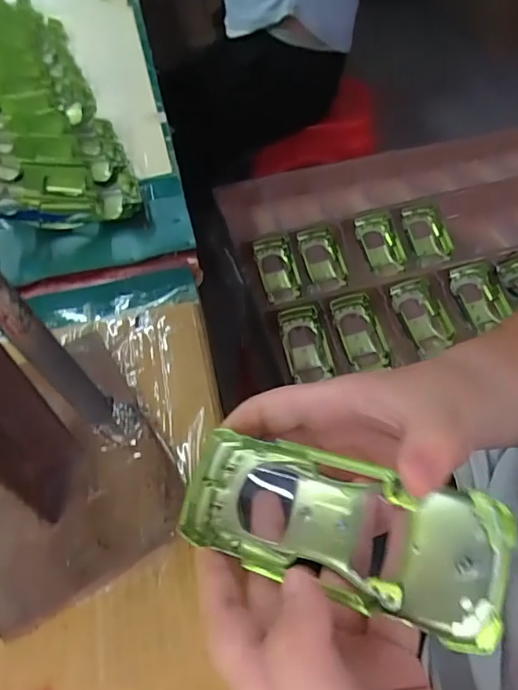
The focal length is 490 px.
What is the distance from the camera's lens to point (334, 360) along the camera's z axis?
0.600 metres

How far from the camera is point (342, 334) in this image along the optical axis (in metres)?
0.642

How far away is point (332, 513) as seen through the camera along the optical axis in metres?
0.226

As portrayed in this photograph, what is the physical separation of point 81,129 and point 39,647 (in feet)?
1.548

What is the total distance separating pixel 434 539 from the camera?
19.2cm

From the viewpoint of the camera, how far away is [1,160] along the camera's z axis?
45.2cm

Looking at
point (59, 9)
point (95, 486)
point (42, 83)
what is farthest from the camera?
point (59, 9)

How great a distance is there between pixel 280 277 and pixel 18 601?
57.0 cm

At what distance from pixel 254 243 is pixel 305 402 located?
20.21 inches

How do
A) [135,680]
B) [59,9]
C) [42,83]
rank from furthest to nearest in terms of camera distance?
[59,9]
[42,83]
[135,680]

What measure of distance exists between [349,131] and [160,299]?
0.907 metres

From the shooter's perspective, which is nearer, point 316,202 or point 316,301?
point 316,301

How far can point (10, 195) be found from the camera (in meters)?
0.428

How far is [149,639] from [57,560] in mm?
58

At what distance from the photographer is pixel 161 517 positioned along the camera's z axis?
0.244 m

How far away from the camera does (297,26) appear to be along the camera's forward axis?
91.9cm

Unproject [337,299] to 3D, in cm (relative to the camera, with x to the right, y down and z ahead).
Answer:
(10.2, -5.9, 64.2)

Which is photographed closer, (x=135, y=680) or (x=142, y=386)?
(x=135, y=680)

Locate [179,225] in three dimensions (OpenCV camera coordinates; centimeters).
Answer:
(-6.7, -10.0, 41.9)

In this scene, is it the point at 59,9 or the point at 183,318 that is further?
the point at 59,9

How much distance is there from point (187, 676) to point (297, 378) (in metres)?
0.419

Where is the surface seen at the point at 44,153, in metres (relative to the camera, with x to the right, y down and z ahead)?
(-0.198, -0.177, 0.461)

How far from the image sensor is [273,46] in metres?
0.960
